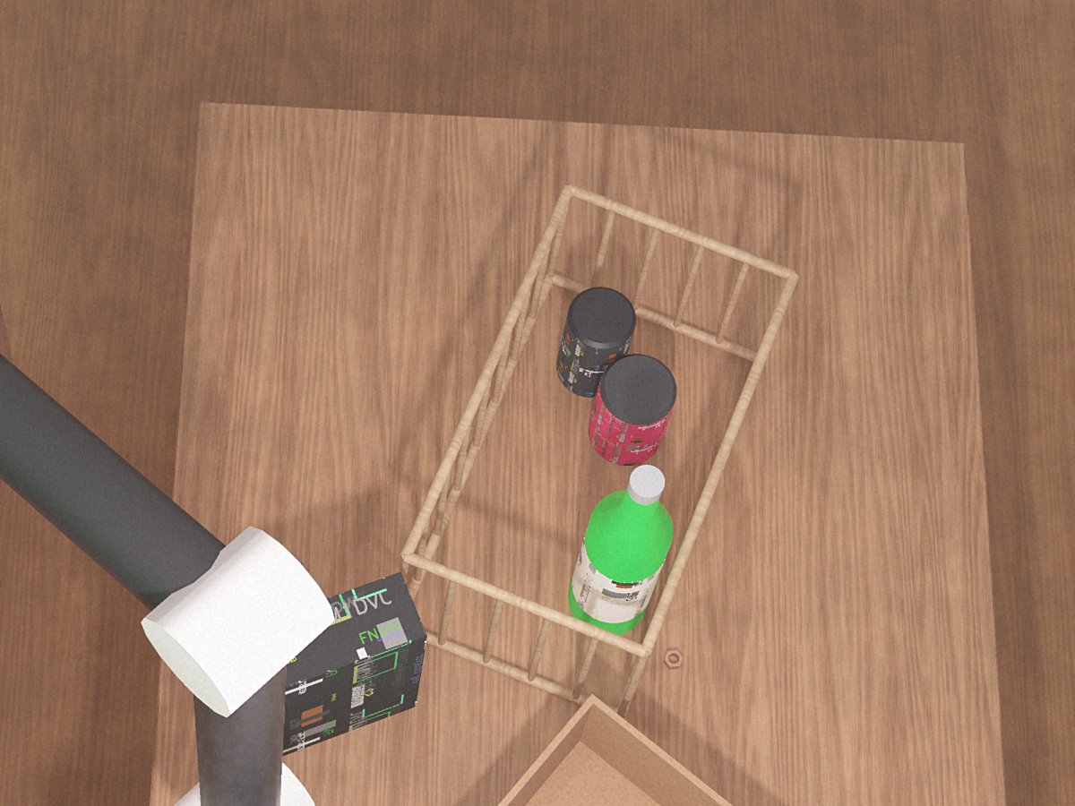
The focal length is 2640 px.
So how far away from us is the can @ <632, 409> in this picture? 8.2 ft.
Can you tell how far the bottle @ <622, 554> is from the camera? 7.7 ft.
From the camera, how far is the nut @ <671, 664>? 8.2 ft.
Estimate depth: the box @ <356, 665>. 7.5 ft.
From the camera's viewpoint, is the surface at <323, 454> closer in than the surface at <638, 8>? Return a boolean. True
